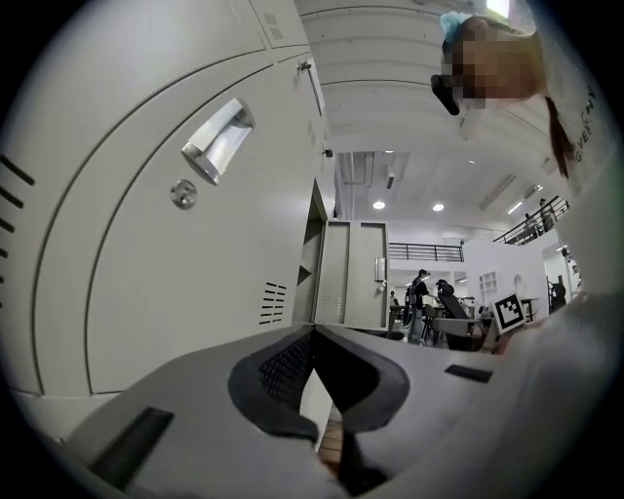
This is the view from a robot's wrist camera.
If you measured straight from the spot at [409, 200] to the spot at [407, 133] with a ruler, what would you get? -> about 17.0 feet
Work out how far the spot at [335, 266] is from the spot at [285, 219]. -> about 1.2 feet
in the picture how much farther away the spot at [403, 208] is than the spot at [285, 219] -> about 18.4 feet
How far away does the spot at [335, 266] sit from the point where this was shot? -> about 1.8 feet
